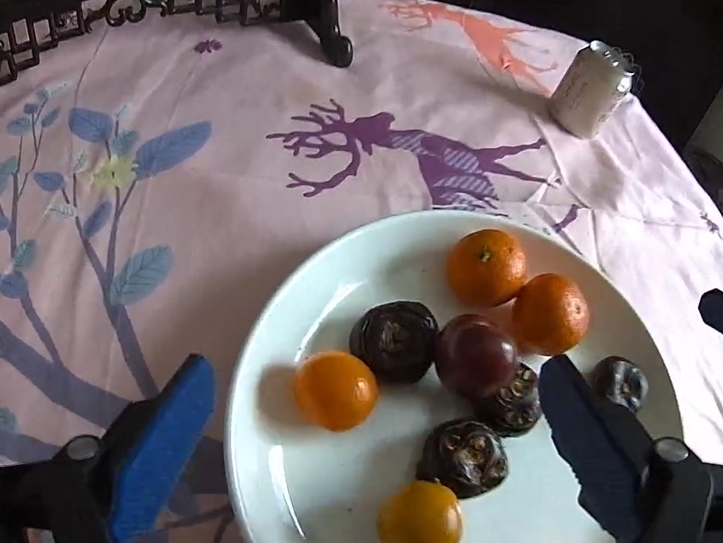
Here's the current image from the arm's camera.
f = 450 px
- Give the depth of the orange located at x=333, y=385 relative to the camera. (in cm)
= 17.6
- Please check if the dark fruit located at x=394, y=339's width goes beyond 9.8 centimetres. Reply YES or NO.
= NO.
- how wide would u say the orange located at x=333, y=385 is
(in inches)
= 1.4
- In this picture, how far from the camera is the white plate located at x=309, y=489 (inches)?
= 6.7
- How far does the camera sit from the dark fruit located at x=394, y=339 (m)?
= 0.207
